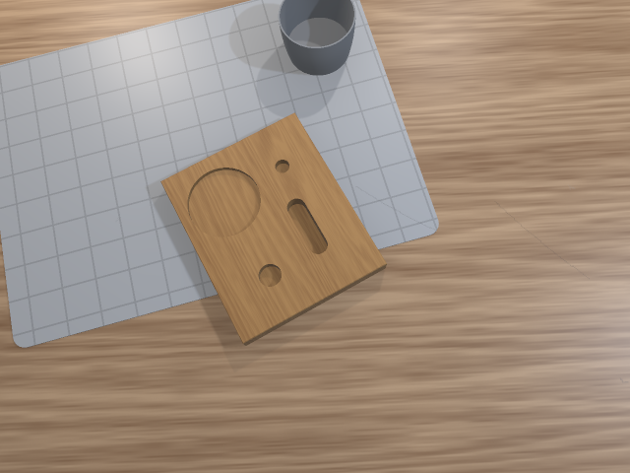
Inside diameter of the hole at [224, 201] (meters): 0.05 m
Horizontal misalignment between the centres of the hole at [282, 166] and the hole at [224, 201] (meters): 0.05 m
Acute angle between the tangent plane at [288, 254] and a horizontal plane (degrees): 0°
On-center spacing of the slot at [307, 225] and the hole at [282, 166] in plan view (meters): 0.05 m
